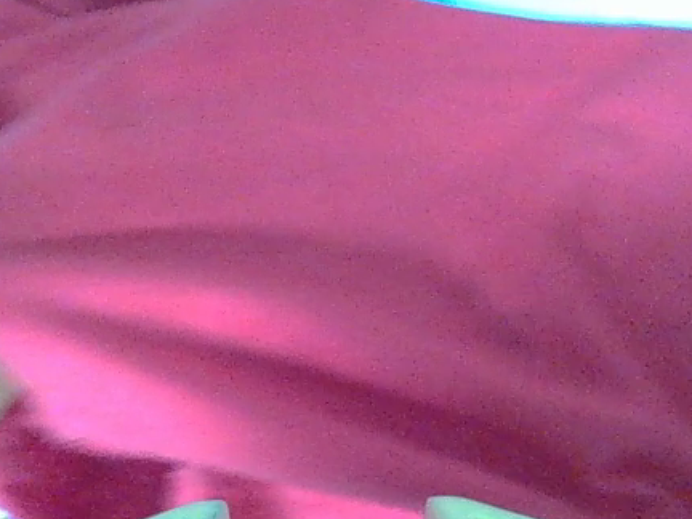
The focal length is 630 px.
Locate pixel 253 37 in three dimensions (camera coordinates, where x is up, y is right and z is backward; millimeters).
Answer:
(72, -30, -206)

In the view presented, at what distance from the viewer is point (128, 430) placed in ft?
0.500

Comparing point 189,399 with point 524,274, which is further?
point 524,274

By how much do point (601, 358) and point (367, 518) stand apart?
8.2 cm

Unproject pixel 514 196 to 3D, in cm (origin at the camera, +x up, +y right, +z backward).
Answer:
(2.0, 5.3, -19.9)

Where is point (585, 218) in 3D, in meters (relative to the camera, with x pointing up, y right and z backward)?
(0.012, 0.074, -0.197)

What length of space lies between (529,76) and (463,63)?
0.073 feet

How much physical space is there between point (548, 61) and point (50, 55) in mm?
203

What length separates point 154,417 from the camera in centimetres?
15.2

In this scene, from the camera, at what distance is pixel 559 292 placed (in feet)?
0.624

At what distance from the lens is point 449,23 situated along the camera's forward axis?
223mm

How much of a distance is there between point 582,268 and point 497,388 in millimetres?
47

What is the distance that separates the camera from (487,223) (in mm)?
195

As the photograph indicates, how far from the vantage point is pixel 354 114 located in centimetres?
20.3

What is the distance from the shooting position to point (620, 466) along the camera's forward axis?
173 millimetres

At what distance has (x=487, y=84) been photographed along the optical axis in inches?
8.43

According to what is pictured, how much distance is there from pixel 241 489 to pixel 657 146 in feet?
0.553

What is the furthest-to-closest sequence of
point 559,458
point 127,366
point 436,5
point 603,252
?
point 436,5 > point 603,252 > point 559,458 > point 127,366

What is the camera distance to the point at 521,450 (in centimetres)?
17.3

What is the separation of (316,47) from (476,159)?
0.211ft

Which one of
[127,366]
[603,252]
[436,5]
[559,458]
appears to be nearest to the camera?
[127,366]

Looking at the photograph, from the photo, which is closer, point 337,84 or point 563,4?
point 337,84

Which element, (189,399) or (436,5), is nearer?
(189,399)
